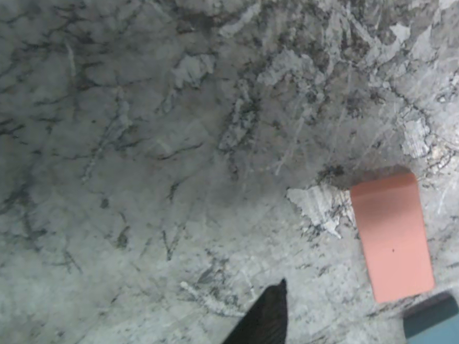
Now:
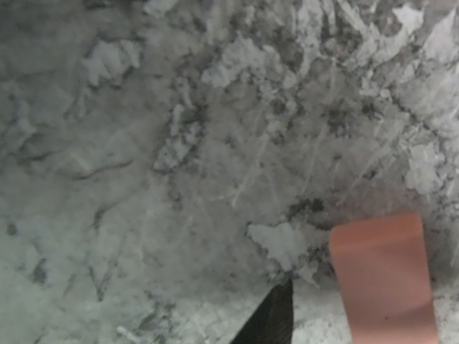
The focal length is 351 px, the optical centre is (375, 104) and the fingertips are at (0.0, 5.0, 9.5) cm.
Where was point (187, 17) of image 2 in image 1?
[249, 37]
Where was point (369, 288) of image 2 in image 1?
[379, 229]
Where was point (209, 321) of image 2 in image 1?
[254, 272]
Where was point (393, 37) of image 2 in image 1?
[391, 45]
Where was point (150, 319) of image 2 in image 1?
[208, 273]
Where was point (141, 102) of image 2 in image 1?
[213, 98]
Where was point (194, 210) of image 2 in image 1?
[247, 180]
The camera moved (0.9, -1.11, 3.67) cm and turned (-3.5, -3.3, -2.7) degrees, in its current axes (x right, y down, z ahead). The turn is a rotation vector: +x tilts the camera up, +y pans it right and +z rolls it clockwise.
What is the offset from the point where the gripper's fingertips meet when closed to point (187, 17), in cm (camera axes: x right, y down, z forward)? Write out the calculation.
Match in image 1: (249, 37)
Lens distortion: small
Corrected for the turn = (249, 37) rotated by (3.5, 3.3, 2.7) degrees = (274, 11)
Shift in x = 274 - 187 = 87 px
Pixels from centre = 274 - 375 = -101 px
Depth = (focal length · move right - pixels from centre · move ahead) / shift = (351 · 0.9 - (-101) · 3.67) / 87 = (315.9 - (-370.67)) / 87 = 686.57 / 87 = 7.9 cm
Right of the camera ≈ -4.2 cm
Down from the camera ≈ -1.8 cm
From the fingertips = (right, down, depth) - fingertips = (-4.2, -1.8, 7.9) - (0.0, 5.0, 9.5) = (-4.2, -6.8, -1.6) cm
Between the fingers? no
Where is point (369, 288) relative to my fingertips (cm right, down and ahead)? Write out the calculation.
Match in image 1: (379, 229)
Lens distortion: small
Corrected for the turn = (379, 229) rotated by (3.5, 3.3, 2.7) degrees = (394, 206)
Shift in y = 206 - 288 = -82 px
Pixels from centre = 206 - 104 = 102 px
Depth = (focal length · move down - pixels from centre · move ahead) / shift = (351 · (-1.11) - 102 · 3.67) / (-82) = (-389.61 - 374.34) / (-82) = -763.95 / (-82) = 9.3 cm
Right of the camera ≈ -0.2 cm
Down from the camera ≈ 4.6 cm
From the fingertips = (right, down, depth) - fingertips = (-0.2, 4.6, 9.3) - (0.0, 5.0, 9.5) = (-0.2, -0.4, -0.2) cm
Between the fingers? yes
